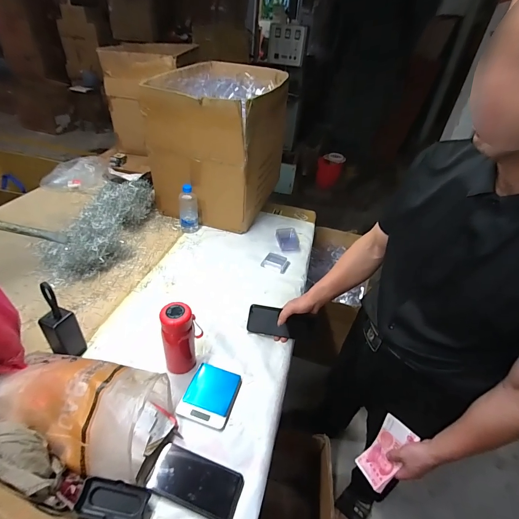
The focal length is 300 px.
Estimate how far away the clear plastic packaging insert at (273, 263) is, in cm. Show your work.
Opposite edges: (264, 258), (288, 267)
Physical size ~ 9.1 cm
Apparent size = sqrt((288 - 264)**2 + (267 - 258)**2) = 26 px
Distance = focal length * physical size / apparent size = 300 * 9.1 / 26 = 105.0 cm
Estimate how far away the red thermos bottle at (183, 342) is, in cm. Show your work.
Opposite edges: (175, 302), (185, 373)
Physical size ~ 16.4 cm
Apparent size = sqrt((185 - 175)**2 + (373 - 302)**2) = 72 px
Distance = focal length * physical size / apparent size = 300 * 16.4 / 72 = 68.3 cm
